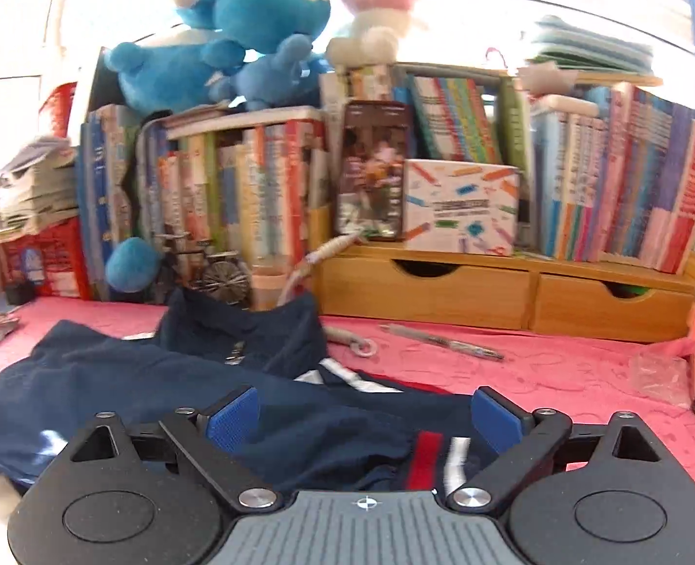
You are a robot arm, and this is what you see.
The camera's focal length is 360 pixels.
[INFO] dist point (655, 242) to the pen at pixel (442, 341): 32cm.
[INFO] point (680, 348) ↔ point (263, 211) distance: 55cm.
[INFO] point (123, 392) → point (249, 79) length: 37cm.
